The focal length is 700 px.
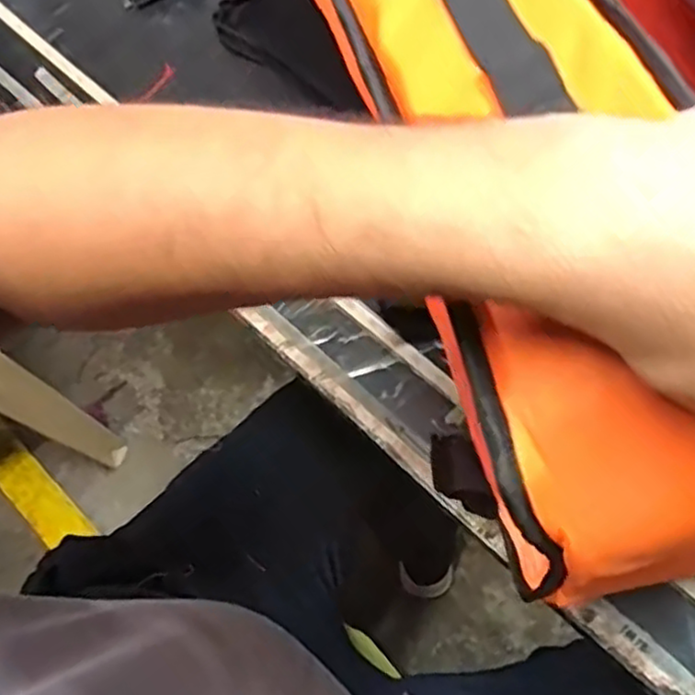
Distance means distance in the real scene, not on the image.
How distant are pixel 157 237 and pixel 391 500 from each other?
25.35 inches

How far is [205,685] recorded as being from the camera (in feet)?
1.060

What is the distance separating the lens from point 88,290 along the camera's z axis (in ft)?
0.827

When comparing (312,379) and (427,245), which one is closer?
(427,245)

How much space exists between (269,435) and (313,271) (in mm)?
509

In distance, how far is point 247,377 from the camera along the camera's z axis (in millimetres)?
1435

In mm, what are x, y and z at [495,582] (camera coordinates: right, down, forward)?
(266, 421, 1198)

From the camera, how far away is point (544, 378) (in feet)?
0.775

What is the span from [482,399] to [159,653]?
193 mm

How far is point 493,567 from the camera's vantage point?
3.944 ft

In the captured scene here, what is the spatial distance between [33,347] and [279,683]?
1.308 meters

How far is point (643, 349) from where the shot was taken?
0.182 meters

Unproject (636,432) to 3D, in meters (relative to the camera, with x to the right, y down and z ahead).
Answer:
(0.098, 0.029, 0.229)

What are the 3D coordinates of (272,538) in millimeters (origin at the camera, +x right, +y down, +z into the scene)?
(-72, 191, 685)

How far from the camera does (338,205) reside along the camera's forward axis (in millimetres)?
198

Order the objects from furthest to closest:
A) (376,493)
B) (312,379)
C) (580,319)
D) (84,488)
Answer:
1. (84,488)
2. (376,493)
3. (312,379)
4. (580,319)

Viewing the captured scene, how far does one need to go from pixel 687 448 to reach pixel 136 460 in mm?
1283

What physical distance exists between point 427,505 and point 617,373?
2.834ft

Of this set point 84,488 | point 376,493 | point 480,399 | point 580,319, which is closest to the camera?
point 580,319

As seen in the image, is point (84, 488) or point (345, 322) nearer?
point (345, 322)

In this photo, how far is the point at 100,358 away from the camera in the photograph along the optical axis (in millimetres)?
1487

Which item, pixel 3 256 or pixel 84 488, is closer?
pixel 3 256

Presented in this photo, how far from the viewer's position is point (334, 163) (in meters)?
0.203
